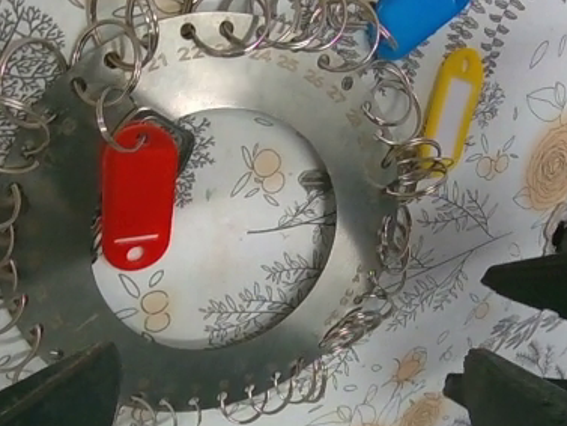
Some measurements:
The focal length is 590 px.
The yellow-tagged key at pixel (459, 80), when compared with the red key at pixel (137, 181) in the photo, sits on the right.
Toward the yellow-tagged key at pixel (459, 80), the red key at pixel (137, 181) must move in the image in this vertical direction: up.
